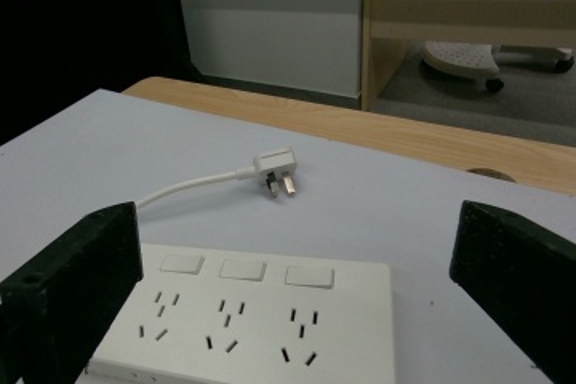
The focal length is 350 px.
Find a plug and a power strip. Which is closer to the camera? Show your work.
Plug: pixel (276, 162), depth ~ 29.5 cm
Power strip: pixel (234, 316), depth ~ 20.3 cm
Depths: 20.3 < 29.5
Closer to the camera: power strip
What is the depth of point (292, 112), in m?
0.45
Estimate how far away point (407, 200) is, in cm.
28.2
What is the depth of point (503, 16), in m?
1.11
